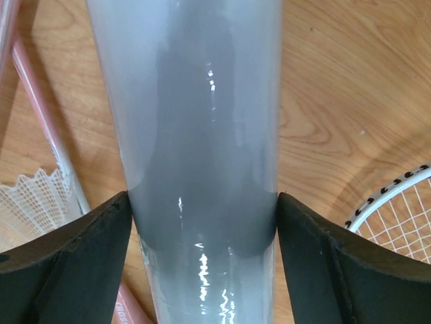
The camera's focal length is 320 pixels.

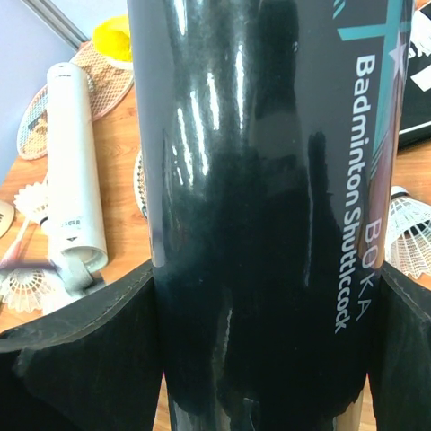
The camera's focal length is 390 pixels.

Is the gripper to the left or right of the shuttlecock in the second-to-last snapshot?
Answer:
Right
